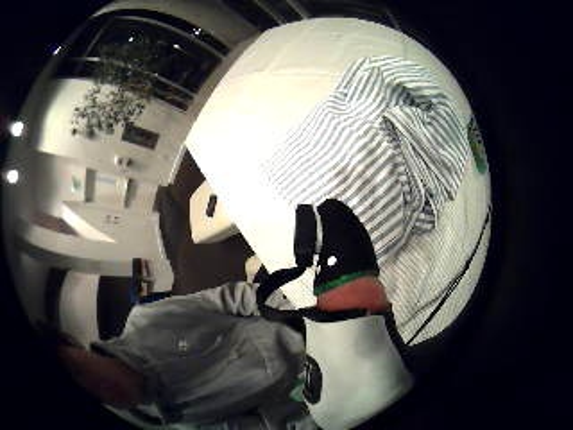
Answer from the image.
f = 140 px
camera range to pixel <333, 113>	19.2 cm
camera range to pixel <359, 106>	16.0 cm
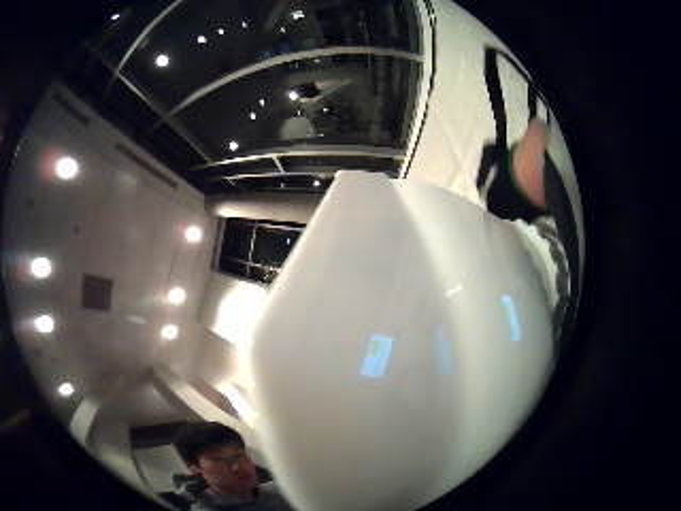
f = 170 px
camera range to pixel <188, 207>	300.6 cm
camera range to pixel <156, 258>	243.7 cm
